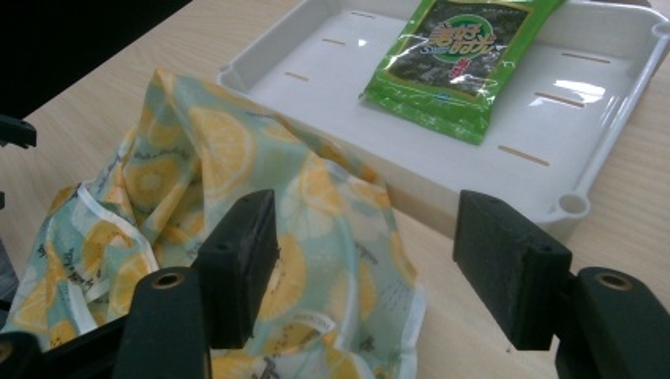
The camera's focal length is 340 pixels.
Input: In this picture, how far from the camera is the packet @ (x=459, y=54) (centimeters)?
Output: around 28.2 centimeters
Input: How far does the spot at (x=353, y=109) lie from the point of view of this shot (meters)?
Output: around 0.316 meters
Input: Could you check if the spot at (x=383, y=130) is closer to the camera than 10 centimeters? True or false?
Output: false
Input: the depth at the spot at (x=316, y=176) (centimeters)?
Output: around 19.1 centimeters
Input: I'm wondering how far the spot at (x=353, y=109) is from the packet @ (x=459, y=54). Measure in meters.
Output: around 0.100 meters
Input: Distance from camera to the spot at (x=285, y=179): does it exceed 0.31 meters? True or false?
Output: false
